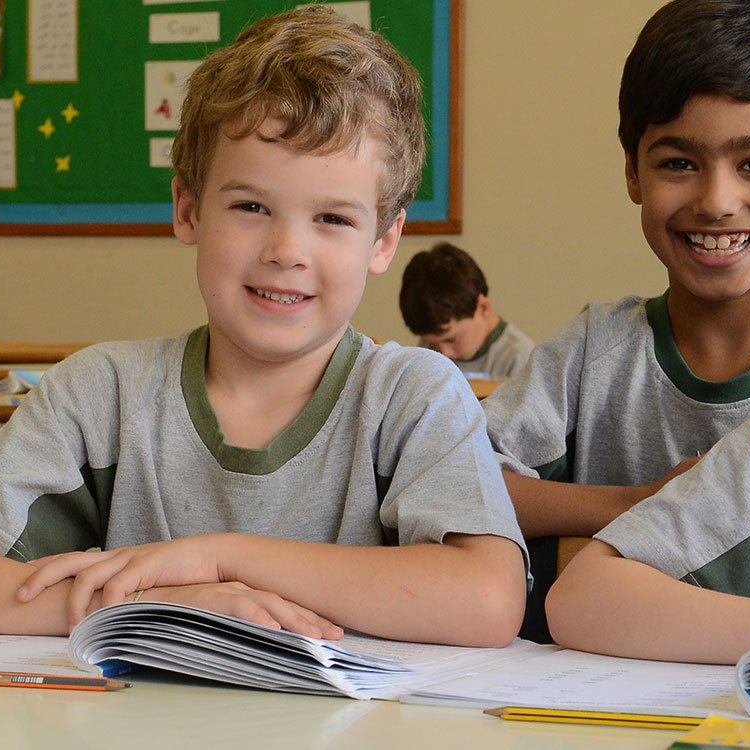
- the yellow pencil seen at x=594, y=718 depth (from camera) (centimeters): 124.9
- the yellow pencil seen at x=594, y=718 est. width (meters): 0.006
